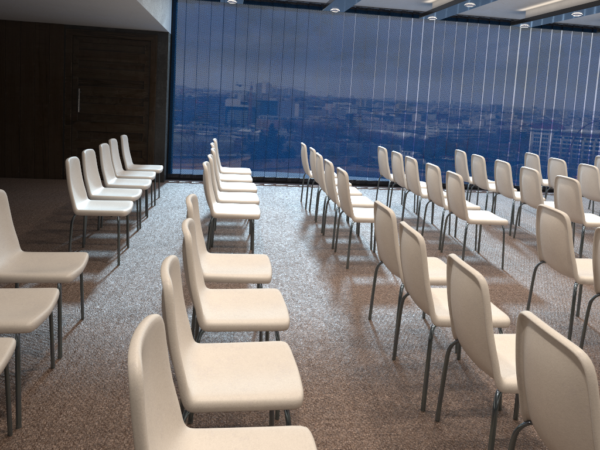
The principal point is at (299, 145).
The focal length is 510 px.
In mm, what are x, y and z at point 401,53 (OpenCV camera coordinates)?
(1791, -1633, 9048)

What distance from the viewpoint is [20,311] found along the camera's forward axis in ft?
8.09

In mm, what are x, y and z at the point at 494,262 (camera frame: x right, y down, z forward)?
(1965, 1181, 5179)

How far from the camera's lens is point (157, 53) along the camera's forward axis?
829 centimetres

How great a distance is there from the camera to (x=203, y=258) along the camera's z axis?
334 cm

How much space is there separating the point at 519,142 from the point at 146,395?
948cm

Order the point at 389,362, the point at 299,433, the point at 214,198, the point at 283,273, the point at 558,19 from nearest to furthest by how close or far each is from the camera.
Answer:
the point at 299,433 < the point at 389,362 < the point at 283,273 < the point at 214,198 < the point at 558,19

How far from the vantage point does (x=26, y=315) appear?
240 cm

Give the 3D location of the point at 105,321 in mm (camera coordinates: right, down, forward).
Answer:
(-1288, 1165, 3405)

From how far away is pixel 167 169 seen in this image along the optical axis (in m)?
8.82

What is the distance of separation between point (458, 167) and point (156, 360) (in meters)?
6.73

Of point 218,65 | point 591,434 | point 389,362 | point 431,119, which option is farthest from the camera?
point 431,119

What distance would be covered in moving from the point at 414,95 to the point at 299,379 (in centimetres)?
770

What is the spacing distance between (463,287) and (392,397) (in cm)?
94

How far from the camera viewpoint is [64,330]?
10.6 ft

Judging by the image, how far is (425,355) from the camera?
3189 mm

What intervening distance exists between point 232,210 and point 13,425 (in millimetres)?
2690

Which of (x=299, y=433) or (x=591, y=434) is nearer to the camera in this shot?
(x=591, y=434)

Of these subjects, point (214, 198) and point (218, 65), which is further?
point (218, 65)

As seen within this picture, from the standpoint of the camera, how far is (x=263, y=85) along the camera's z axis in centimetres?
879

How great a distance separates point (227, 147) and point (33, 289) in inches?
243

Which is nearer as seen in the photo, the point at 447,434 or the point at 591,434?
the point at 591,434

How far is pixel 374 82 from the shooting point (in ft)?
29.6
